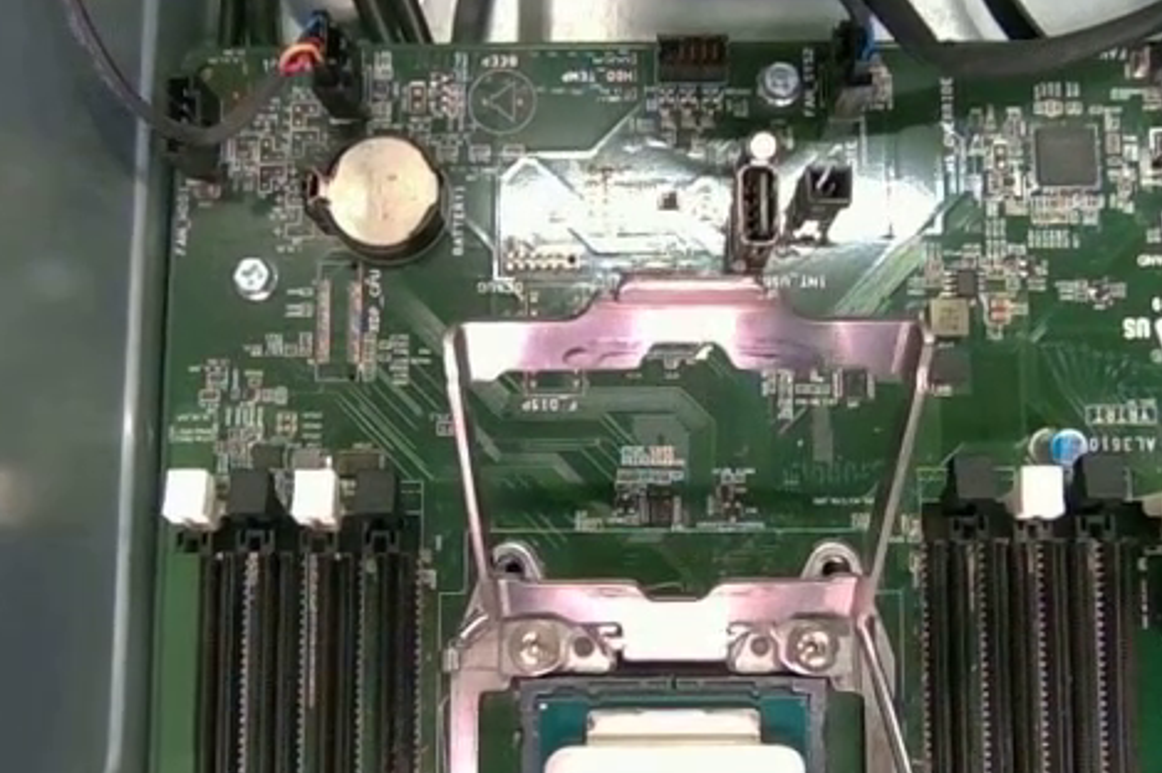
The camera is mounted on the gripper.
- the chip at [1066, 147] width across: 1.2 centimetres
